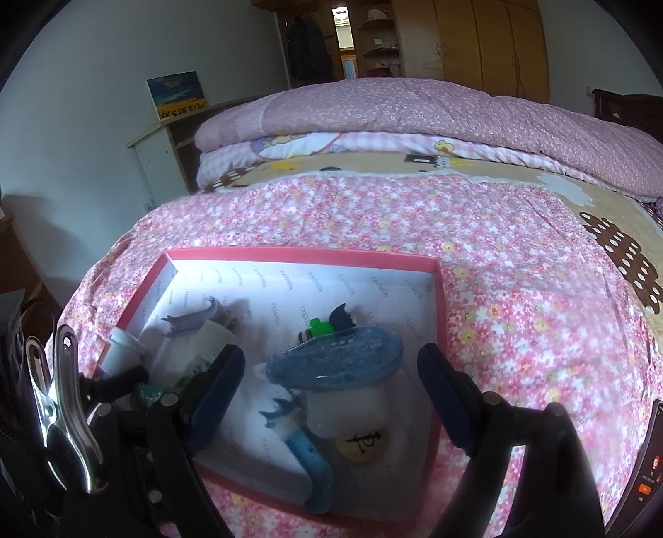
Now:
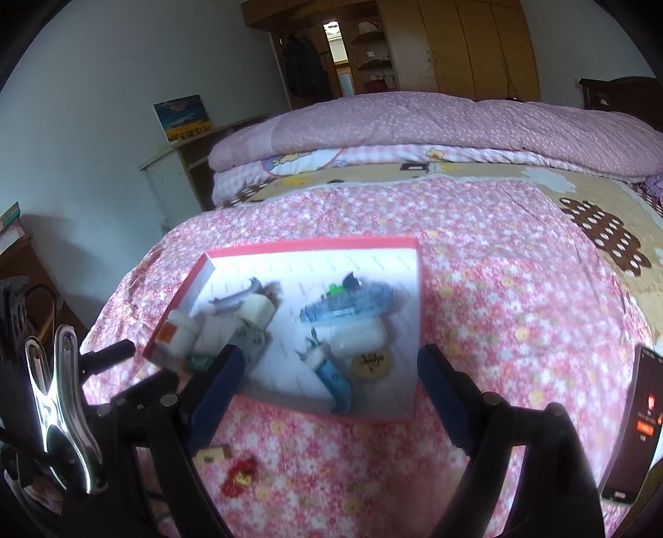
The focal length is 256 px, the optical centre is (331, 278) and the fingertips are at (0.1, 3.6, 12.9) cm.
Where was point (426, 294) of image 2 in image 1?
[442, 337]
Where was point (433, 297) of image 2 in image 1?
[451, 343]
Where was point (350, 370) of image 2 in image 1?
[333, 447]
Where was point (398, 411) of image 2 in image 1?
[395, 509]
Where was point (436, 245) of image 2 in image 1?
[454, 263]
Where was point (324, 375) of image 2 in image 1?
[298, 449]
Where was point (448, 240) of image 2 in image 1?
[467, 257]
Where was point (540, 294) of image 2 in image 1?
[575, 342]
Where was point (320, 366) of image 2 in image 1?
[292, 437]
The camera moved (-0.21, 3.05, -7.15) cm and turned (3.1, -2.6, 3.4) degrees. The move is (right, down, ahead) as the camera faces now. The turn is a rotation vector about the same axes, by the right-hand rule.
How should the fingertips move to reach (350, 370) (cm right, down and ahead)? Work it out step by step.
Same point in image 1: (333, 447)
Lens distortion: too large to triangulate
Depth by eye ≈ 18.8 cm
Right of the camera ≈ 1.4 cm
Down from the camera ≈ 7.1 cm
From the fingertips = (right, down, depth) - fingertips = (1.4, 7.1, 18.8) - (0.1, 3.6, 12.9) = (1.3, 3.5, 5.9) cm
Between the fingers? no
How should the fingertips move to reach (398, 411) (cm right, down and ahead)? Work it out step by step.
Same point in image 1: (395, 509)
Lens distortion: too large to triangulate
Depth by eye ≈ 16.2 cm
Right of the camera ≈ 4.9 cm
Down from the camera ≈ 9.6 cm
From the fingertips = (right, down, depth) - fingertips = (4.9, 9.6, 16.2) - (0.1, 3.6, 12.9) = (4.8, 6.0, 3.3) cm
Between the fingers? no
